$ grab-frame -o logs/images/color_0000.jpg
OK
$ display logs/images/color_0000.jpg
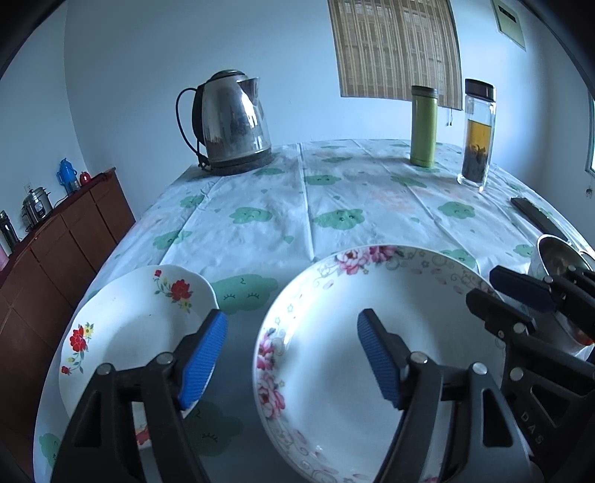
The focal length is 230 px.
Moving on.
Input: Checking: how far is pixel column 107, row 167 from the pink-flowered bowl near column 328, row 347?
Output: Roughly 2526 mm
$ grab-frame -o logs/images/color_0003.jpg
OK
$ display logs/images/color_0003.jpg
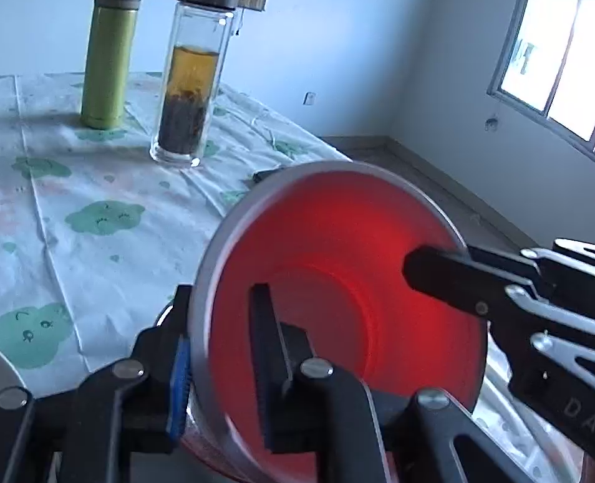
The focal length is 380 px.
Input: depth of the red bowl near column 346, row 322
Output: Roughly 168 mm
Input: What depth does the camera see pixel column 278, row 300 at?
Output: Roughly 157 mm
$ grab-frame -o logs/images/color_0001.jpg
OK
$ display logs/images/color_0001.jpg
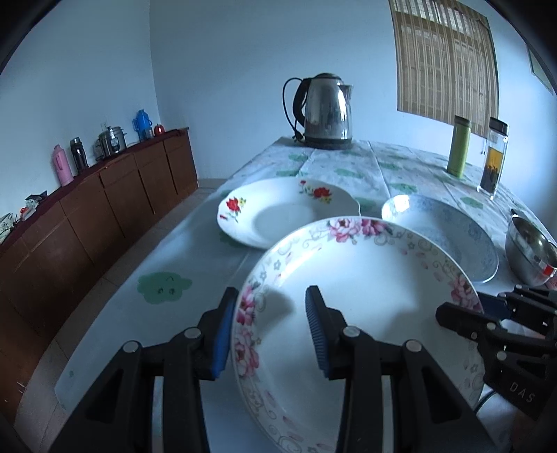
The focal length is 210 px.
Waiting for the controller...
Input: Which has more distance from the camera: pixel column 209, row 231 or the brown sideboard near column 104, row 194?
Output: The brown sideboard near column 104, row 194
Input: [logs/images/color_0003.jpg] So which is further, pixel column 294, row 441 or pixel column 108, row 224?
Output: Pixel column 108, row 224
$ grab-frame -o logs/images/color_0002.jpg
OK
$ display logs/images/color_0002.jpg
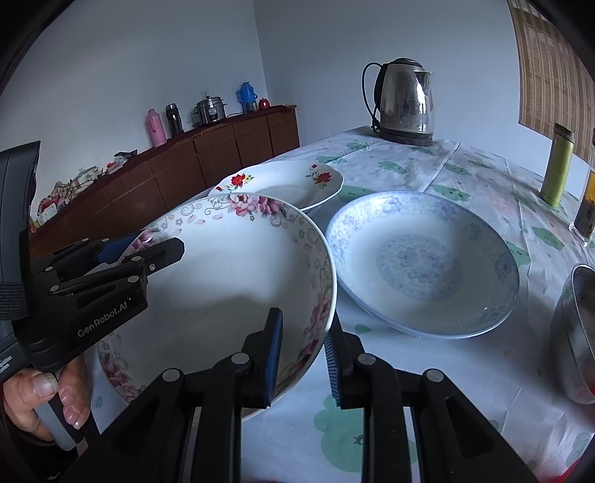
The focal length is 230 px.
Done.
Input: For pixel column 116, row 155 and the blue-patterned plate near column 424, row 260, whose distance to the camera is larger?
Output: Pixel column 116, row 155
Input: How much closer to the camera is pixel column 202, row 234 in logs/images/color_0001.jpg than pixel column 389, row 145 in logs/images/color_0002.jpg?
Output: 200 mm
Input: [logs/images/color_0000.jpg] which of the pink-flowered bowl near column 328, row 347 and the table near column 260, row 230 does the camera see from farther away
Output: The table
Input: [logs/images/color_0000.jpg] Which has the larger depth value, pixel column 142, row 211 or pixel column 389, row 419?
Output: Pixel column 142, row 211
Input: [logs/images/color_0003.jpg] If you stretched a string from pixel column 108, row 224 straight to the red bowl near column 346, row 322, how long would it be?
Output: Roughly 227 mm
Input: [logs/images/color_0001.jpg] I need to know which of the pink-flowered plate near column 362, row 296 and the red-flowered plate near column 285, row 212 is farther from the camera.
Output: The red-flowered plate
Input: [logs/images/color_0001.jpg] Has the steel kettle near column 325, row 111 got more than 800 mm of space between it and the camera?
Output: No
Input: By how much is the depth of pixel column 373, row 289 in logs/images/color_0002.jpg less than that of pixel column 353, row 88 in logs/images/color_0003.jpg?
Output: 2591 mm
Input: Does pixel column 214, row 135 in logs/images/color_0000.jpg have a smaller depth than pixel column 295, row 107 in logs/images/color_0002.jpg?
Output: Yes
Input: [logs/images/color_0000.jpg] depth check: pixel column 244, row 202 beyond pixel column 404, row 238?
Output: Yes
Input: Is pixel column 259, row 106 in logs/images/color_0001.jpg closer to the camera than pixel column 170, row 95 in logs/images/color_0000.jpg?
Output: No
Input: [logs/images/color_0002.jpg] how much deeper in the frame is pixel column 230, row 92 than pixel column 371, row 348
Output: Roughly 1737 mm
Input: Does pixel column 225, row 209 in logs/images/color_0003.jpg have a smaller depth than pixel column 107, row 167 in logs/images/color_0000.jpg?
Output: Yes
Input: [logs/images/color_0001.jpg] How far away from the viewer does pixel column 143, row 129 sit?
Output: Roughly 1757 mm
